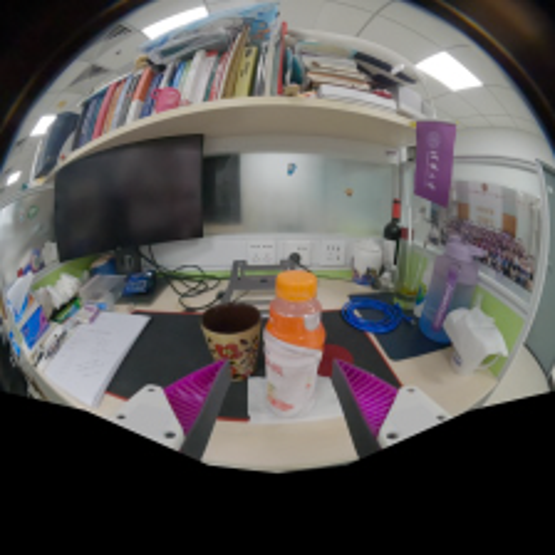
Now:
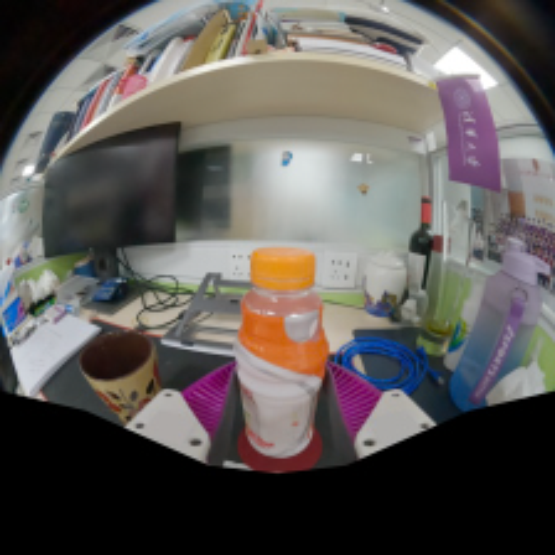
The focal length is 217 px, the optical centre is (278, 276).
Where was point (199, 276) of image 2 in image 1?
[222, 263]
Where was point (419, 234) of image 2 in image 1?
[391, 225]
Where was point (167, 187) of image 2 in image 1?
[195, 191]
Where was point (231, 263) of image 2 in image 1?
[250, 252]
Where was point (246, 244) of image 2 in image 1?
[261, 236]
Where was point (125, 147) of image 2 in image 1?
[149, 153]
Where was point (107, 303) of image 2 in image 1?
[141, 295]
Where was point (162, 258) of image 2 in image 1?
[186, 251]
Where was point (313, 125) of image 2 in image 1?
[313, 142]
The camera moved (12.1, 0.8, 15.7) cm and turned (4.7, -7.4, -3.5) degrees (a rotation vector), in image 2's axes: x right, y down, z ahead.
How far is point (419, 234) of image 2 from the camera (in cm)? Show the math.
In image 1: (391, 225)
Lens distortion: too large to triangulate
Estimated depth ≈ 41.1 cm
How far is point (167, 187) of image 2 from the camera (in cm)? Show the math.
In image 1: (195, 191)
Lens distortion: too large to triangulate
Estimated depth ≈ 44.6 cm
